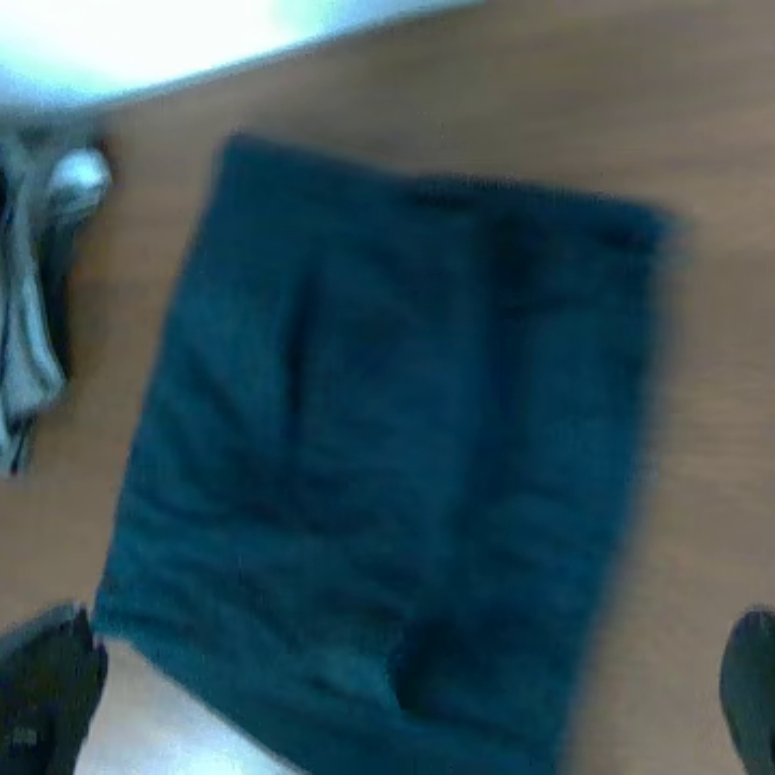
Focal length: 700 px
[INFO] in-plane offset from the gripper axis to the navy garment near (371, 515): left: 2.1 centimetres, then down: 12.8 centimetres
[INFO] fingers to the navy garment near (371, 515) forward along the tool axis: 21.2 centimetres
